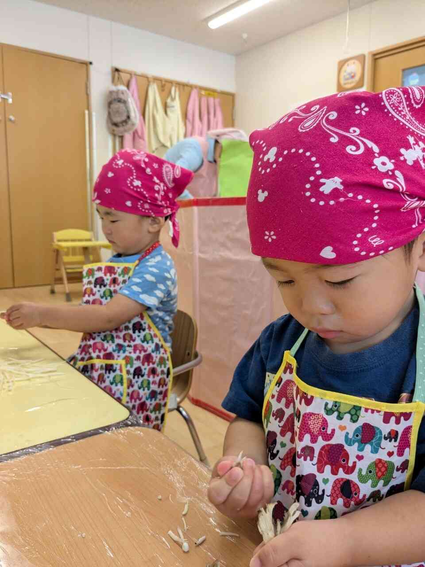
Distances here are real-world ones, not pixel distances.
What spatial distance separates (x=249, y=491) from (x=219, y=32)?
6125 mm

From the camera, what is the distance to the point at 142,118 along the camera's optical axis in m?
5.68

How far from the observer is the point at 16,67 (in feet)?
15.9

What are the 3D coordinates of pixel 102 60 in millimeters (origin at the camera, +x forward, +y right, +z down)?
(5371, -1272, -2572)

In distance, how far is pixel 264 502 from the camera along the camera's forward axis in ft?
1.88

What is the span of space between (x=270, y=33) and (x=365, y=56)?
1.40 m

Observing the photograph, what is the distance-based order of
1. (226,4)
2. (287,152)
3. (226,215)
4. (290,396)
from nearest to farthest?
(287,152), (290,396), (226,215), (226,4)

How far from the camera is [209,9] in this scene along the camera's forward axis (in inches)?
199

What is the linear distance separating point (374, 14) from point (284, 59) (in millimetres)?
1287

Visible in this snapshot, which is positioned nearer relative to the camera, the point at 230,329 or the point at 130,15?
the point at 230,329

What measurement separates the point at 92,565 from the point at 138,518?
0.08 meters

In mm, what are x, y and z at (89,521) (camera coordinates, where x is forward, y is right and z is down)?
(566, -150, 289)

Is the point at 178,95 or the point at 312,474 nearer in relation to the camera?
the point at 312,474

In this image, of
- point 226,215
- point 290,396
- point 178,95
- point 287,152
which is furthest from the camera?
point 178,95

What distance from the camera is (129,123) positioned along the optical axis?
5324mm

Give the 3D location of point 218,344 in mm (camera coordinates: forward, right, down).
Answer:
(2379, 28, 312)

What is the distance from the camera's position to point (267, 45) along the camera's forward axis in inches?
237

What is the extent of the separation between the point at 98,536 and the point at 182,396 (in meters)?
1.08

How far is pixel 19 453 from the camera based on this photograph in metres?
0.70

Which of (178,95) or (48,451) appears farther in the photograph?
(178,95)

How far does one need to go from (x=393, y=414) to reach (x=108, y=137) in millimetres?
5495

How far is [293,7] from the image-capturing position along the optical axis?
4984 mm

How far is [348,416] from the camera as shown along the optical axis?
0.59 m
